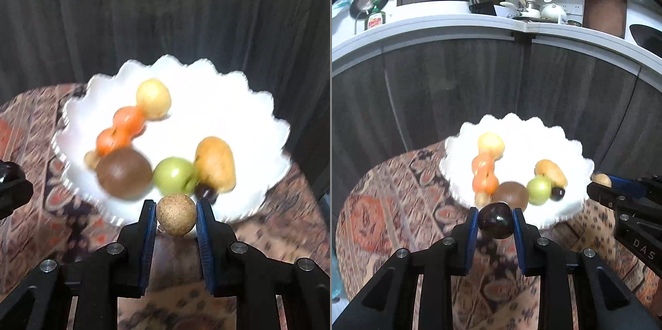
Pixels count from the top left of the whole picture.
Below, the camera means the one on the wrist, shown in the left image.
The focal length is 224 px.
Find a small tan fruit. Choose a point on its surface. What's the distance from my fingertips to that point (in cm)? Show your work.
Where the fingertips would meet: at (177, 209), depth ~ 12.9 cm
Small tan fruit: at (176, 215), depth ~ 10.9 cm
Ahead = object depth - fingertip depth = 10.9 - 12.9 = -2.0 cm
Right of the fingertips ~ 0.0 cm
Down from the fingertips ~ -0.3 cm
Straight-line distance = sqrt(ahead**2 + right**2 + down**2) = sqrt((-2.0)**2 + 0.0**2 + (-0.3)**2) = 2.0 cm
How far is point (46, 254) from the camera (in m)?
0.206
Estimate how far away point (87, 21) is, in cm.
39.8
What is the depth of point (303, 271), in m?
0.061
